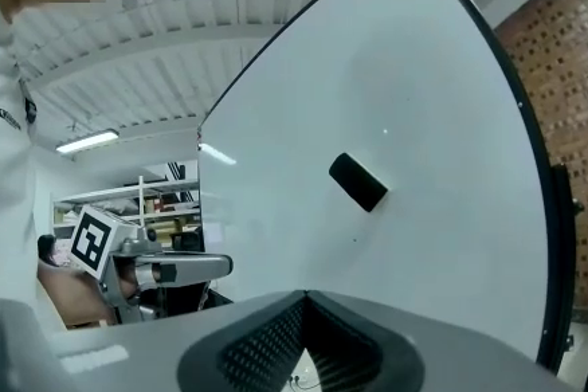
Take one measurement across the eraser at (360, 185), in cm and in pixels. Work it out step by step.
Physical span ≈ 12.6 cm
Opposite edges: (333, 160), (379, 202)
Apparent span = √((379 - 333)² + (202 - 160)²) = 62 px
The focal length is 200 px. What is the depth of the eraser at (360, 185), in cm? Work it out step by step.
Distance from the camera = focal length × physical span / apparent span = 200 × 12.6 / 62 = 40.6 cm
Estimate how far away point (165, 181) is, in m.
2.612
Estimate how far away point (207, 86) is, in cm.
222.9
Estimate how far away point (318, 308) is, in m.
0.094
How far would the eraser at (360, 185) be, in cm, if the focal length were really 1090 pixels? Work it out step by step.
Distance from the camera = focal length × physical span / apparent span = 1090 × 12.6 / 62 = 221.5 cm
